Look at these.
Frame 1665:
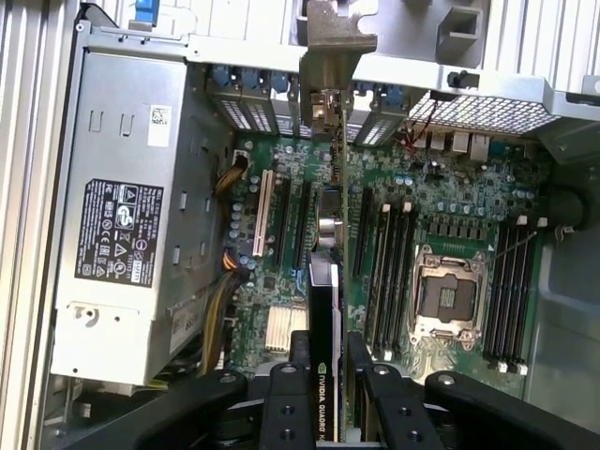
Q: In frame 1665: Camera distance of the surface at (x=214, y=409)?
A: That's 0.099 meters.
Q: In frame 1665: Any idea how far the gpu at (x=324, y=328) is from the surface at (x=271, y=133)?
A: Roughly 0.270 meters.
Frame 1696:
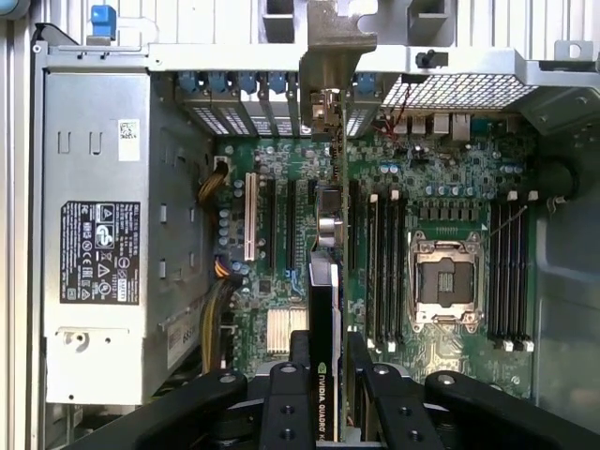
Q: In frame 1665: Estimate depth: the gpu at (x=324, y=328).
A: I'd estimate 0.137 meters.
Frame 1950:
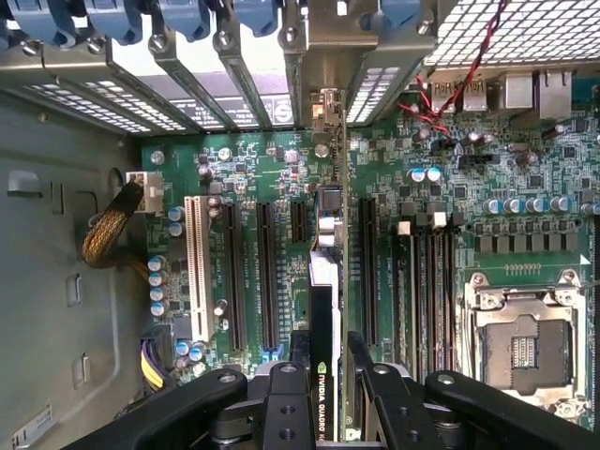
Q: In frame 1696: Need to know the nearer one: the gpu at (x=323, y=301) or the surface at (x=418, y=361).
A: The gpu at (x=323, y=301) sits closer.
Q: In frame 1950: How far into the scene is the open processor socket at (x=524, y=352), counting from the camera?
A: Depth: 0.226 meters.
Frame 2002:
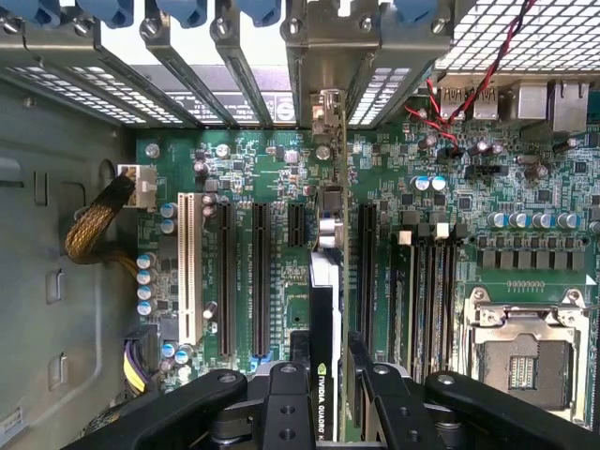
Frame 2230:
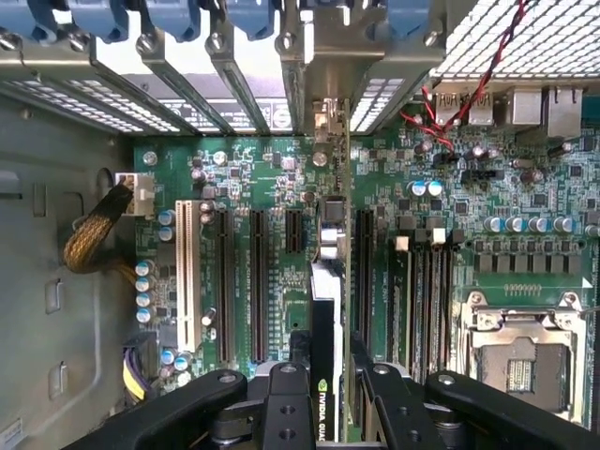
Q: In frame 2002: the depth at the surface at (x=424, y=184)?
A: It's roughly 0.207 meters from the lens.
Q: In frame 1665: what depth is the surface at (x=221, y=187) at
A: About 0.315 meters.
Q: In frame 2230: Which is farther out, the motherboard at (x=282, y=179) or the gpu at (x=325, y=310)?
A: The motherboard, I'd say.
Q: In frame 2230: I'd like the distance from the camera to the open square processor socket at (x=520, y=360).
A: That's 0.218 meters.
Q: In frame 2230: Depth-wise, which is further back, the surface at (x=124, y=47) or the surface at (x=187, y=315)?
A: That would be the surface at (x=187, y=315).
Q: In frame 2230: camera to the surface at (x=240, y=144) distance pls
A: That's 0.213 meters.
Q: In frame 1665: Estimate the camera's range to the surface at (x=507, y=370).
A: I'd say 0.360 meters.
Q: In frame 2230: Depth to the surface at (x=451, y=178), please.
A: The surface at (x=451, y=178) sits about 0.213 meters away.
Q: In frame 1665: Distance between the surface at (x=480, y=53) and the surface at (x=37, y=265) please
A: Roughly 0.522 meters.
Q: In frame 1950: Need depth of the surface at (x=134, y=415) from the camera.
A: Estimated at 0.087 meters.
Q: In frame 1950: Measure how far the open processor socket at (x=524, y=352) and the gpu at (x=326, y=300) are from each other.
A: Somewhere around 0.159 meters.
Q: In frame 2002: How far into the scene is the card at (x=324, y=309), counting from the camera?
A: Looks like 0.143 meters.
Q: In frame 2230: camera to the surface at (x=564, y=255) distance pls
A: Depth: 0.213 meters.
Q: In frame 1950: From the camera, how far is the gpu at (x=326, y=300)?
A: I'd estimate 0.146 meters.
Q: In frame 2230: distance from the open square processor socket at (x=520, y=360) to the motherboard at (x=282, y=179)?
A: I'd say 0.177 meters.
